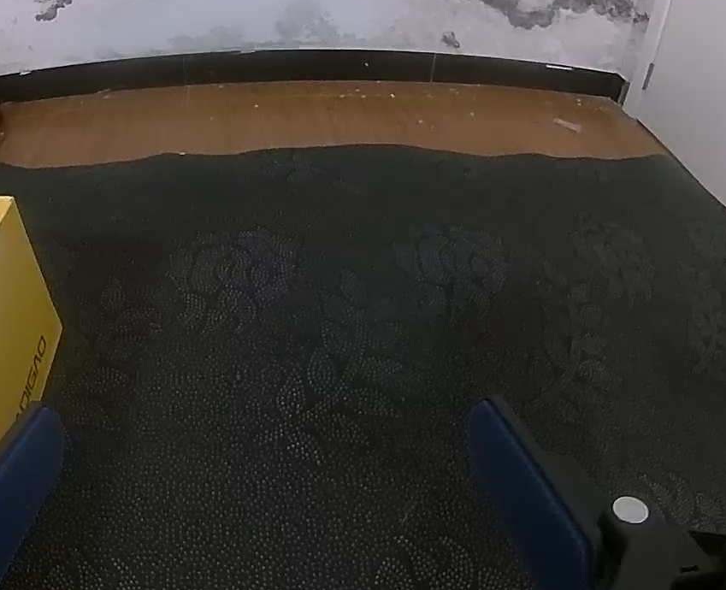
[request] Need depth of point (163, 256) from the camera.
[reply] Approx. 13.9 in.
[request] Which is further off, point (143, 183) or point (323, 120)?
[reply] Point (323, 120).
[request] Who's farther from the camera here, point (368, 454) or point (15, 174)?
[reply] Point (15, 174).
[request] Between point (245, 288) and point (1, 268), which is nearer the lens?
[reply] Point (1, 268).
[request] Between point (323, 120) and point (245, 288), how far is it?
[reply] Approx. 45.1 in.
